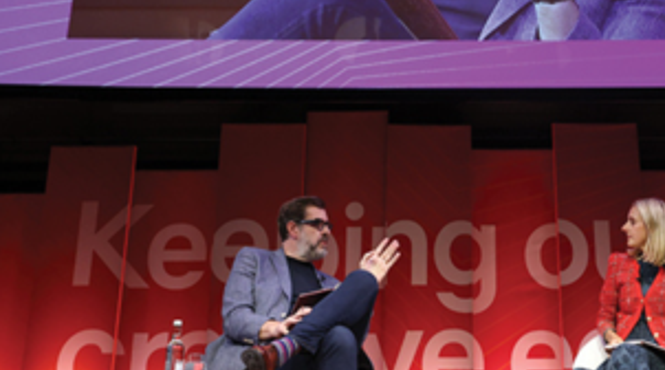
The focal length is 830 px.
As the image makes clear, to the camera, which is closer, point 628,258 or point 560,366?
point 628,258

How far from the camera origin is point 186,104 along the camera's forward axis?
4.96 m

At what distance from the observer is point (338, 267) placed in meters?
4.39

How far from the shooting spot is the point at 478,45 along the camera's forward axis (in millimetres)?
4309

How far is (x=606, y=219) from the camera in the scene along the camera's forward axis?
4339 mm

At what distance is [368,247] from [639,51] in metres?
1.76

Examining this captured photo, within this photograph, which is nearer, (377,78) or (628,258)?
(628,258)

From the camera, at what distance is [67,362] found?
4394 millimetres

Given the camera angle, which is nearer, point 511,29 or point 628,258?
point 628,258

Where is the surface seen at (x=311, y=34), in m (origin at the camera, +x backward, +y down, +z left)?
(-4.47, -0.80, 0.11)

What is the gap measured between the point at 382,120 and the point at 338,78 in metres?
0.36

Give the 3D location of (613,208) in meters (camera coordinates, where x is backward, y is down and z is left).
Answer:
(-4.35, 0.13, -1.51)

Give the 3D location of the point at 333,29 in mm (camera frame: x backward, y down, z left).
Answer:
(-4461, -827, -11)

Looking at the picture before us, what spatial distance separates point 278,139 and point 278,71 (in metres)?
0.39

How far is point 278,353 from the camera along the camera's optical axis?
246cm

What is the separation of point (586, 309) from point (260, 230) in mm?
1773

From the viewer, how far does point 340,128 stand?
15.0 ft

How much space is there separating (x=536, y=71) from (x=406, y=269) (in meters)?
1.25

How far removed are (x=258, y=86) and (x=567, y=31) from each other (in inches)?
64.5

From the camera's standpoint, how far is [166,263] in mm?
4652

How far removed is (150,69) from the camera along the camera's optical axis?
4.44 metres
